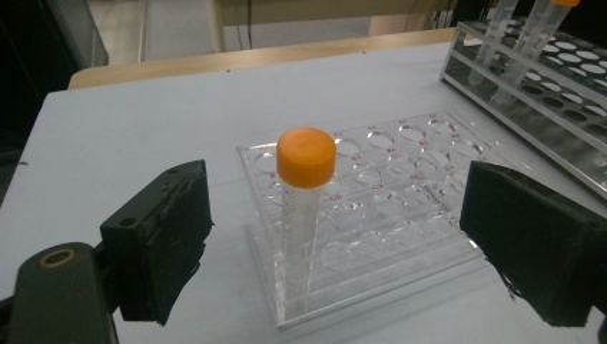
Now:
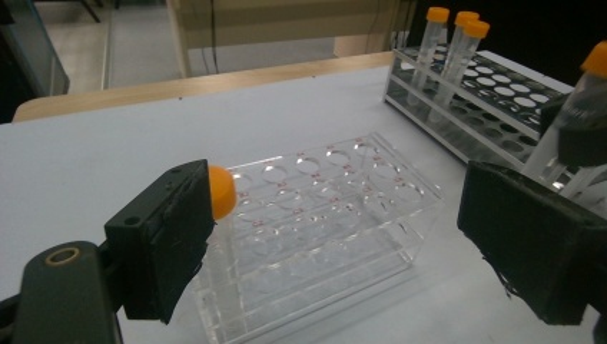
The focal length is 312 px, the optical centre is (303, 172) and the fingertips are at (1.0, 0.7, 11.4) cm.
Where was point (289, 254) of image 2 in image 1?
[361, 232]
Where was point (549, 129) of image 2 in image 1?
out of view
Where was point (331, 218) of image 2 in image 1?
[412, 196]
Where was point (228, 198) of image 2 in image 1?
[329, 164]
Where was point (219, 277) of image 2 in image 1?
[292, 250]
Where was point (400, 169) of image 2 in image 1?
[482, 148]
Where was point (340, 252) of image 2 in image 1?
[412, 234]
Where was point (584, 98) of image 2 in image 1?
out of view
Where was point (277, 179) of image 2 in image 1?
[349, 152]
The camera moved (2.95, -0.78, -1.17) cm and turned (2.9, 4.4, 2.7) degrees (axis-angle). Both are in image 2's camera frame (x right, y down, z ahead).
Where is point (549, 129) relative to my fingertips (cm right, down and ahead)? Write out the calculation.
Match in image 1: out of view, so can't triangulate
Estimated depth ≈ 15.6 cm
Right of the camera = (x − centre x) × depth / focal length = (549 − 303) × 15.6 / 312 = 12.3 cm
Down from the camera = (y − centre y) × depth / focal length = (129 − 172) × 15.6 / 312 = -2.1 cm
Offset = (right, down, depth) − fingertips = (12.3, -2.1, 15.6) − (1.0, 0.7, 11.4) = (11.3, -2.8, 4.2) cm
Between the fingers? no
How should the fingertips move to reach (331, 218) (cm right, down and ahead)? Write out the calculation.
Match in image 1: (412, 196)
Lens distortion: small
With the camera's turn undone = (412, 196) rotated by (-2.9, -4.4, -2.7) degrees = (388, 207)
Parallax in x = 388 − 331 = 57 px
Pixels from centre = 388 − 303 = 85 px
Depth = (focal length × move right − pixels from centre × move ahead) / parallax = (312 × 2.95 − 85 × (-1.17)) / 57 = (920.4 − (-99.45)) / 57 = 1019.85 / 57 = 17.9 cm
Right of the camera = (x − centre x) × depth / focal length = (331 − 303) × 17.9 / 312 = 1.6 cm
Down from the camera = (y − centre y) × depth / focal length = (218 − 172) × 17.9 / 312 = 2.6 cm
Offset = (right, down, depth) − fingertips = (1.6, 2.6, 17.9) − (1.0, 0.7, 11.4) = (0.6, 1.9, 6.5) cm
Between the fingers? no
